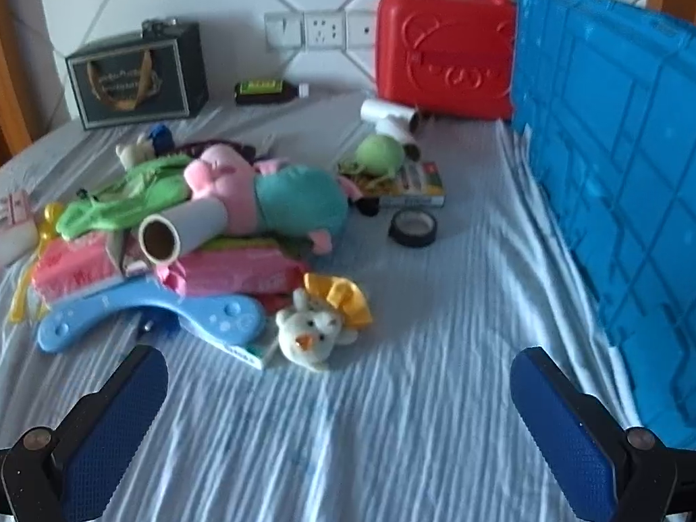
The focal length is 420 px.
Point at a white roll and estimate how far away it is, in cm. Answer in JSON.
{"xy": [169, 233], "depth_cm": 37.2}
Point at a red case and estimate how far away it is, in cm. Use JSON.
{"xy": [443, 57], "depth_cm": 65.3}
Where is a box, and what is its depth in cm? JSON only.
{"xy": [146, 75], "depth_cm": 70.6}
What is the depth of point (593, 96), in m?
0.303
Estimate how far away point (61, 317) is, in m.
0.378
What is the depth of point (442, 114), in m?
0.735
